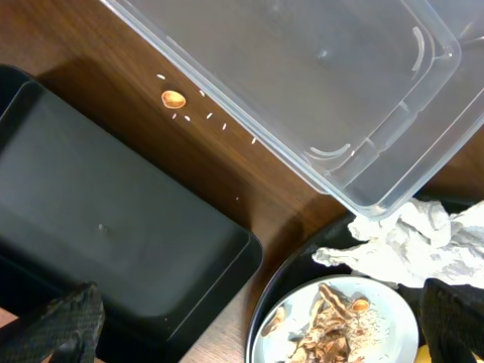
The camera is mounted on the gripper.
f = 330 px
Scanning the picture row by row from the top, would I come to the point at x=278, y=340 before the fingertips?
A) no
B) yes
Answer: A) no
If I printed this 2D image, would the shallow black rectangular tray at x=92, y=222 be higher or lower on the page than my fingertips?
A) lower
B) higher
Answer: B) higher
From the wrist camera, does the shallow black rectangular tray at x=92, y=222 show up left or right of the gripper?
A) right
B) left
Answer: B) left
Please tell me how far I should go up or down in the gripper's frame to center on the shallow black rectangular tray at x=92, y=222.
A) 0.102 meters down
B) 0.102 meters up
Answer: A) 0.102 meters down
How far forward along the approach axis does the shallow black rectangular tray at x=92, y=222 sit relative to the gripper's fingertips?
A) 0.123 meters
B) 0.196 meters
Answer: B) 0.196 meters
